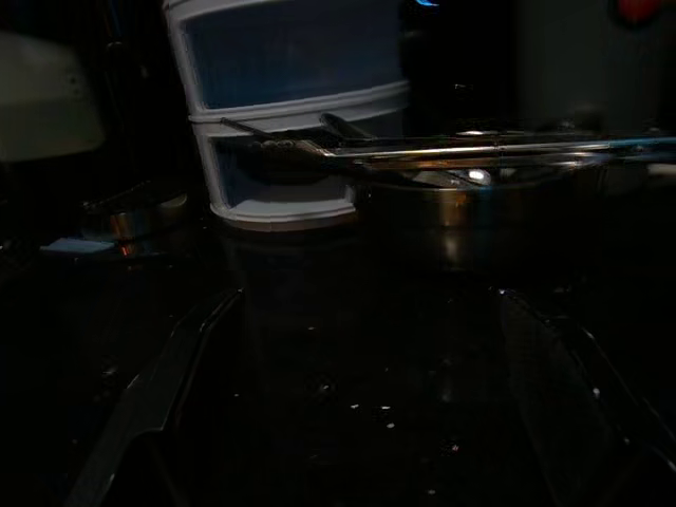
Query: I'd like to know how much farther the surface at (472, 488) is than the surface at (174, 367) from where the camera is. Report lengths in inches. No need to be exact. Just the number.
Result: 3
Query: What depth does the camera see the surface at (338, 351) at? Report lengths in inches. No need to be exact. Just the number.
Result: 9
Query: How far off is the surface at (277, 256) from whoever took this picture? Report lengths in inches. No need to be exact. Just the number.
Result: 15
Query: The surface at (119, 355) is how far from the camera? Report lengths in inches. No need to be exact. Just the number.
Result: 10
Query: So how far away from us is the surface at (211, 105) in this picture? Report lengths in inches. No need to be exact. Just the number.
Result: 16
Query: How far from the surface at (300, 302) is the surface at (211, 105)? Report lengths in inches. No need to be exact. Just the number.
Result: 9
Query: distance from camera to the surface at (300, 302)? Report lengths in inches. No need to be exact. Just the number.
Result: 12
